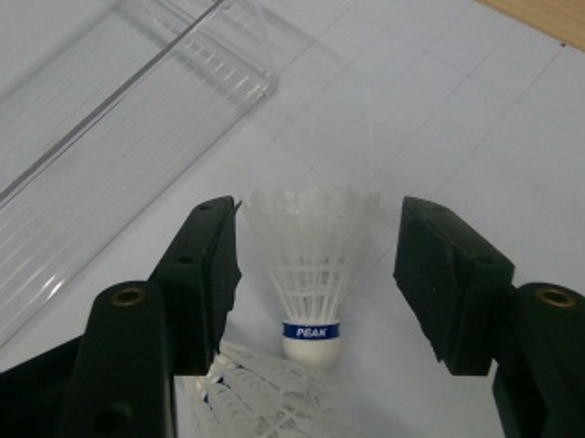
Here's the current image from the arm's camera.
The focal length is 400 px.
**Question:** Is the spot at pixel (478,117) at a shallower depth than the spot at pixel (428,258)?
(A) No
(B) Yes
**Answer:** A

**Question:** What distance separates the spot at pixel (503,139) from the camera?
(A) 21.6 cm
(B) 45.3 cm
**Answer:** A

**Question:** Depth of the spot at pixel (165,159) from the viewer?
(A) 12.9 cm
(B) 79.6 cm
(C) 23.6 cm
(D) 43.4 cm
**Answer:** C

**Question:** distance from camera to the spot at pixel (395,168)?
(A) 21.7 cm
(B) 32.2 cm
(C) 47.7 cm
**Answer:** A

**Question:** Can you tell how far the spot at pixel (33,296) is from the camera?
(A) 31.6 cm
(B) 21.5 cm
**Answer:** B

